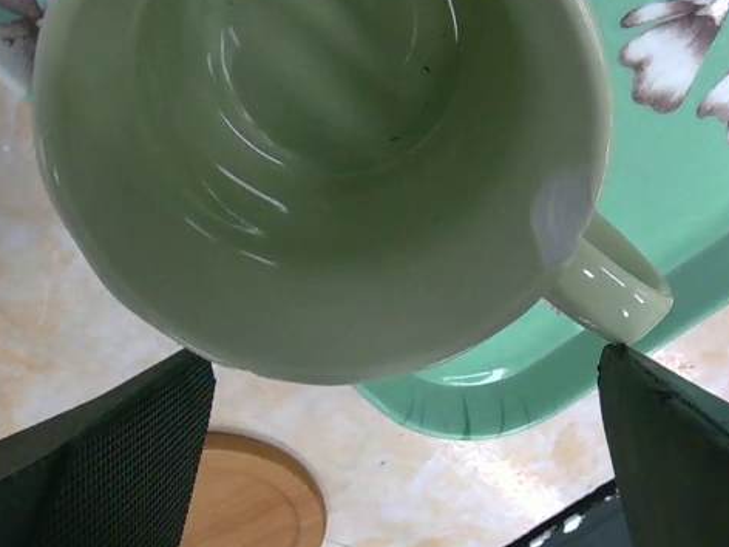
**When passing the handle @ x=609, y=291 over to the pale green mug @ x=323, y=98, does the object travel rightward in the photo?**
no

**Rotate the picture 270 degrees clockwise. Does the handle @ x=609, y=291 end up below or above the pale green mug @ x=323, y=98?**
above

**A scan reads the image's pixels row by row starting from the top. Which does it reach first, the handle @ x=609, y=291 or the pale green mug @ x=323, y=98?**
the pale green mug

